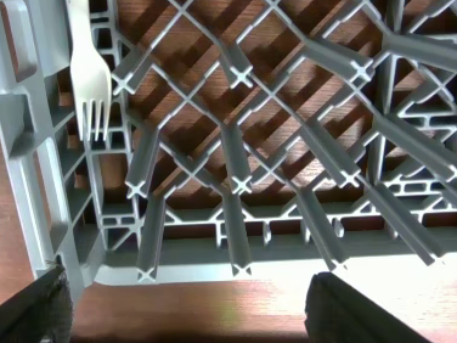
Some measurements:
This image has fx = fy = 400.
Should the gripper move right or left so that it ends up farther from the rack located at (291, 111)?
left
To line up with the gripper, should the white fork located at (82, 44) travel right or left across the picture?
right
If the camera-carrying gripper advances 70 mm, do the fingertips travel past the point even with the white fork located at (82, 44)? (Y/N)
N
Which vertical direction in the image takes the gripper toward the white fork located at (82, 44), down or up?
up
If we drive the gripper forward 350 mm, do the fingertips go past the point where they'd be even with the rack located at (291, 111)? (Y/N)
Y
